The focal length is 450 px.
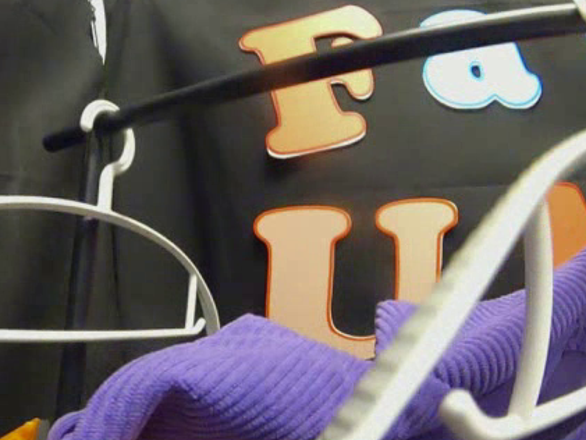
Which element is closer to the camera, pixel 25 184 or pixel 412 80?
pixel 25 184

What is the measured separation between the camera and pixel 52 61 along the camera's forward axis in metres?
0.681

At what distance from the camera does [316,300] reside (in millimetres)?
716

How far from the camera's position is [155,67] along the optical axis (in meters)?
0.855

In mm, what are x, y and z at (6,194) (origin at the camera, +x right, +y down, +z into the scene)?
(-393, -42, 520)

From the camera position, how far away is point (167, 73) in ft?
2.775

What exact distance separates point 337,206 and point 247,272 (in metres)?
0.193

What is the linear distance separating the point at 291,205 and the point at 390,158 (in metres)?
0.189

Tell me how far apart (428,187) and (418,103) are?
0.156 meters

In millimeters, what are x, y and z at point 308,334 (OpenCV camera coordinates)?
(37, 204, 710)

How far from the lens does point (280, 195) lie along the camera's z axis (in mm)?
749

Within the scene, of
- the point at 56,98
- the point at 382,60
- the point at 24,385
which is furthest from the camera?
the point at 56,98

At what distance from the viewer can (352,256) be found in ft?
2.329

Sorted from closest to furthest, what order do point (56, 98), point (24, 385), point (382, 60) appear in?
1. point (382, 60)
2. point (24, 385)
3. point (56, 98)

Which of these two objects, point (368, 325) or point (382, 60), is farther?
point (368, 325)

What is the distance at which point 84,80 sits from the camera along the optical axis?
79.3 cm

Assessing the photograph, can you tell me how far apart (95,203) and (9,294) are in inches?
13.31

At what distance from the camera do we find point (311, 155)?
0.748 meters

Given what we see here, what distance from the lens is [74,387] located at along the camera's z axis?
0.900 ft

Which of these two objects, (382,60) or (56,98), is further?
(56,98)

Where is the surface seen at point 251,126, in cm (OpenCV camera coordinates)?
(-6.8, -18.7, 78.4)

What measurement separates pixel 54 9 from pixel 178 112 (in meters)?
0.700

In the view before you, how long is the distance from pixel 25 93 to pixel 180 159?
0.321 metres
